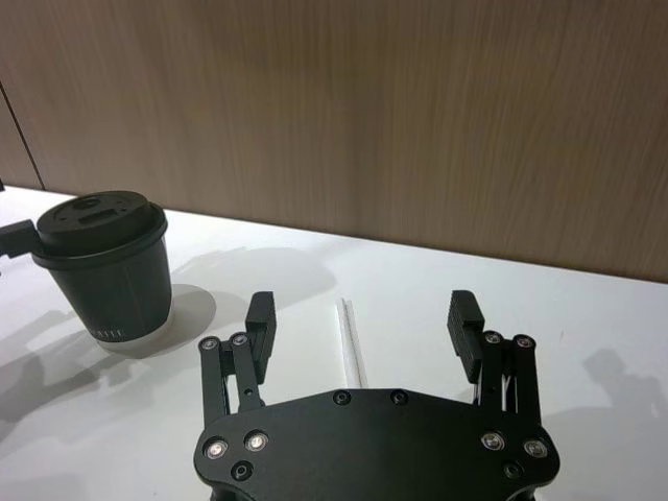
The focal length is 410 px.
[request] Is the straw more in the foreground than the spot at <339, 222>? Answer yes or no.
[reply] yes
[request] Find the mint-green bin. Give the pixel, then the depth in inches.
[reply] I can't answer that: there isn't a mint-green bin in the photo.
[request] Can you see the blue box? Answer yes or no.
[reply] no
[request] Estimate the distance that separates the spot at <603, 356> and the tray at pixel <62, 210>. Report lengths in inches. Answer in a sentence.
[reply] I can't spot any tray.
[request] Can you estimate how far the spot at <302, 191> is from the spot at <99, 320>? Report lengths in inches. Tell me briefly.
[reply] Around 9.3 in.
